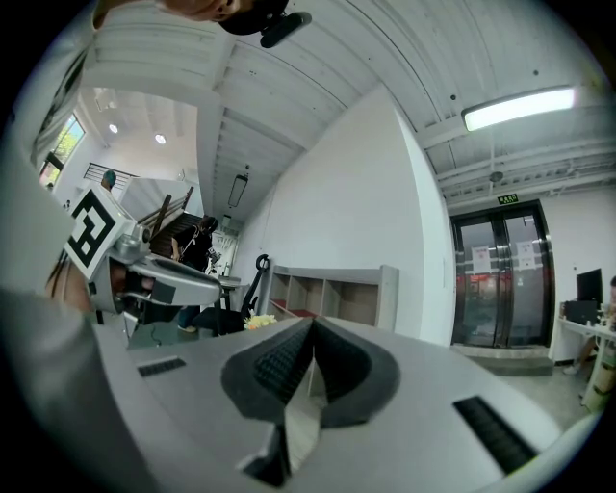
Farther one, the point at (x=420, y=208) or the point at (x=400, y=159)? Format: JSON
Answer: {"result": "point at (x=400, y=159)"}
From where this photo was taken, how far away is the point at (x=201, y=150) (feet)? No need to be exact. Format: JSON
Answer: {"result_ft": 5}
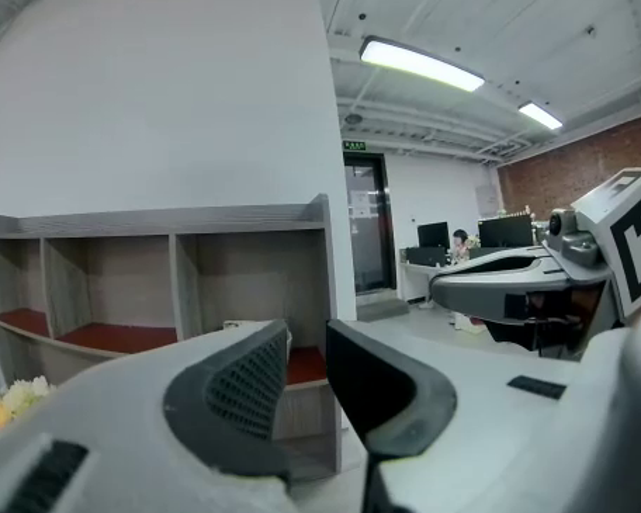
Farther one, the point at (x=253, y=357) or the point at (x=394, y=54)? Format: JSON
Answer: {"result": "point at (x=394, y=54)"}
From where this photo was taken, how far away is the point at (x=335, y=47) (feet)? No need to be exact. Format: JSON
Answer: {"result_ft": 4}
